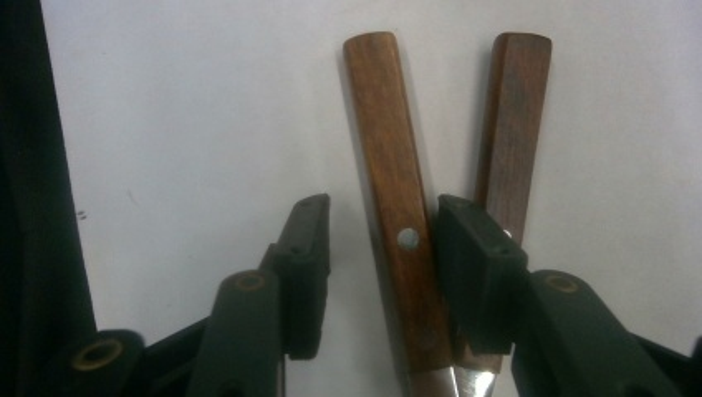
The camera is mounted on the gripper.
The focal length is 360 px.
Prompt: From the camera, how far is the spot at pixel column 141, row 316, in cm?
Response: 11.0

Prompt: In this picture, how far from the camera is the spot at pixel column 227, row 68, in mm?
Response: 115

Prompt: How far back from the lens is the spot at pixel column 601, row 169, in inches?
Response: 4.4

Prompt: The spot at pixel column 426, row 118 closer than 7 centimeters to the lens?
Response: nope

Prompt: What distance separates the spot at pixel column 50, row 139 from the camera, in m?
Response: 0.115

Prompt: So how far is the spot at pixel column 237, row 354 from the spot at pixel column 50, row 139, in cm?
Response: 11.1

